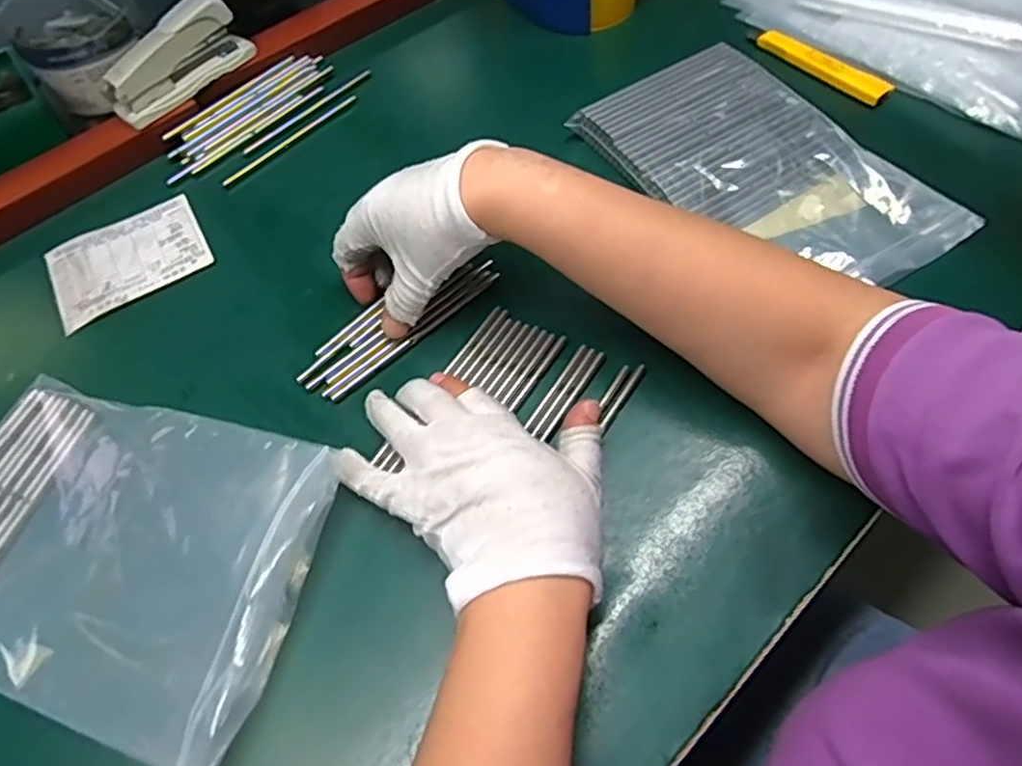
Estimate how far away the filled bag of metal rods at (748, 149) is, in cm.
45.3
